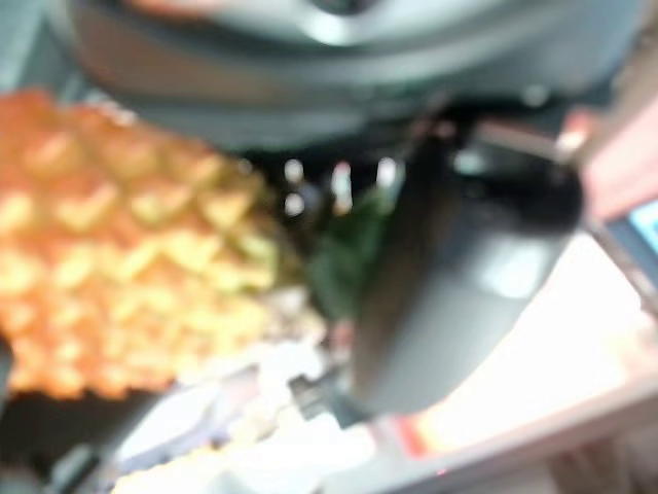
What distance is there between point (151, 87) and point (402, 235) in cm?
5.6

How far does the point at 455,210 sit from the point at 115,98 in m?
0.07

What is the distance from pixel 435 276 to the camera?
6.3 centimetres

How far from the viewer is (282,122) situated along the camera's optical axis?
63 millimetres

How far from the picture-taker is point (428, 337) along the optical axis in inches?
3.14

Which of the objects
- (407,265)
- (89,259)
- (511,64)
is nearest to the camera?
(511,64)

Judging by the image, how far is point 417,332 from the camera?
8.1 cm

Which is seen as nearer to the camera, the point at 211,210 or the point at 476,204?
the point at 476,204

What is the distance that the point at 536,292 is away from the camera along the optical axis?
61mm

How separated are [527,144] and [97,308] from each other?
0.13 m

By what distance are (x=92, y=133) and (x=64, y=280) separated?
4.6cm

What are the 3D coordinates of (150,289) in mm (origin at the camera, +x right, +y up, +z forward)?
(-64, -10, 103)

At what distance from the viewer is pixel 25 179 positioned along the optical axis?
86 mm

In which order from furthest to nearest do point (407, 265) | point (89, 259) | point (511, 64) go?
point (89, 259) > point (407, 265) > point (511, 64)

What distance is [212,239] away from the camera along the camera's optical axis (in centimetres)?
10.5

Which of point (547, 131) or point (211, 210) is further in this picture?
point (211, 210)

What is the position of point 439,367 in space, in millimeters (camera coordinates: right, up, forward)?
(26, -30, 87)

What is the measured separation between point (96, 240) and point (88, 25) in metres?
0.06

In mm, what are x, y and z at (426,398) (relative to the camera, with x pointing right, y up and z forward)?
(26, -44, 99)

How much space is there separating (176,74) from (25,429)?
0.20 metres

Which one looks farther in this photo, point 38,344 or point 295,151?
point 38,344

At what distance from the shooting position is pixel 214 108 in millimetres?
61

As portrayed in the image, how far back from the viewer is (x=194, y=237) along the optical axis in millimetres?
103
